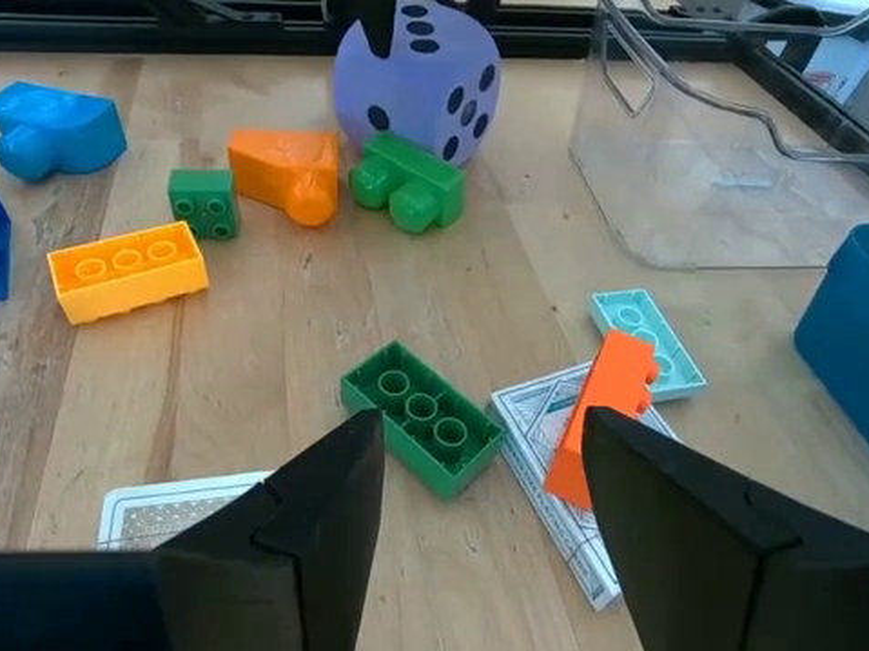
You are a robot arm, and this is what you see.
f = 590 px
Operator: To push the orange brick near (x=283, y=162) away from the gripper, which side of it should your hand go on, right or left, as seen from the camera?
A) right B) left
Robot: A
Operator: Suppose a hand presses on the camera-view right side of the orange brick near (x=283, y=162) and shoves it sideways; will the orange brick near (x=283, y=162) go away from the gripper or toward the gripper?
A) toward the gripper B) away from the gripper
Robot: B
